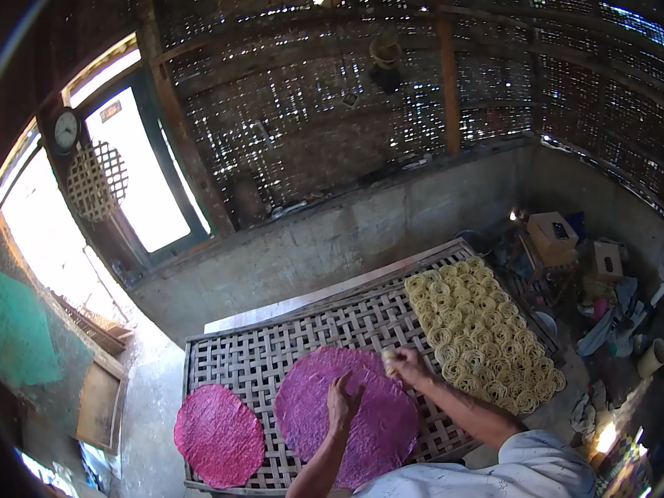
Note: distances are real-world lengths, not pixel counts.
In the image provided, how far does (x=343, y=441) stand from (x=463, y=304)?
538mm

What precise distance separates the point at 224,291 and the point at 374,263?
95.6 centimetres

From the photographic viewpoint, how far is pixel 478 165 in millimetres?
1544

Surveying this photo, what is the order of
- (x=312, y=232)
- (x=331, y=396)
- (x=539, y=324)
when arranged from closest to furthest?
1. (x=331, y=396)
2. (x=539, y=324)
3. (x=312, y=232)

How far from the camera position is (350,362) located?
676mm

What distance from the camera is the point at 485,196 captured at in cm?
168.9

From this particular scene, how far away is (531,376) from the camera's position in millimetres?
468

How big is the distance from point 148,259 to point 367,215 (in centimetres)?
123.3

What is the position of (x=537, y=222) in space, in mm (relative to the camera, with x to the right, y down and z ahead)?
(1068, -136, 1003)

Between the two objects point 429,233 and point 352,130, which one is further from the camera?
point 429,233

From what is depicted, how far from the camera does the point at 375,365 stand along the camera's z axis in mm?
651

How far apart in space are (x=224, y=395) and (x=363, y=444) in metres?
0.436

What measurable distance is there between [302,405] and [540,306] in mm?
1502

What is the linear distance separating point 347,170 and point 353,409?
119.6 cm

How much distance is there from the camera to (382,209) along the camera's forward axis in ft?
4.730

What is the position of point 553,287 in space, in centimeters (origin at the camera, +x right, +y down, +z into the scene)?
(146.5, 26.9, 120.4)

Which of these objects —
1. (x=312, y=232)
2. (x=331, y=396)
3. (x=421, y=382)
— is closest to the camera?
(x=421, y=382)

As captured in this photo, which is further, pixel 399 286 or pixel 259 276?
pixel 259 276

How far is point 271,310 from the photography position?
3.147 ft

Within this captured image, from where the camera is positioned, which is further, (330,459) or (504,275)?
(504,275)

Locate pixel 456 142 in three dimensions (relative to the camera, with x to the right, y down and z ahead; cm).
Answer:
(80.9, -70.4, 142.0)

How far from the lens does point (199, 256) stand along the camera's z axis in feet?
3.917

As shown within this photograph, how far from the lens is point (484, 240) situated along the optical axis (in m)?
1.582
